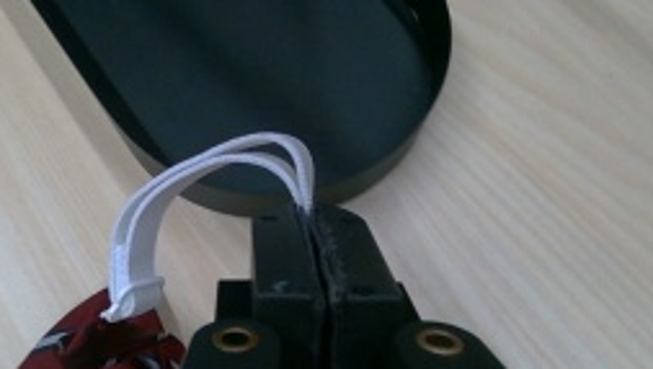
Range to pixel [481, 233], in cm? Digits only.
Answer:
24.8
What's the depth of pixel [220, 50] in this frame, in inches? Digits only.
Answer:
10.6
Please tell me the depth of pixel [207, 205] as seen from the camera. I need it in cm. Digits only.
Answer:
23.6
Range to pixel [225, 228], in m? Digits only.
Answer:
0.237
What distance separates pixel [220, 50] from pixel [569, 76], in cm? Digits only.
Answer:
16.5
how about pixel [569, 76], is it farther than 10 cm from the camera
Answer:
yes
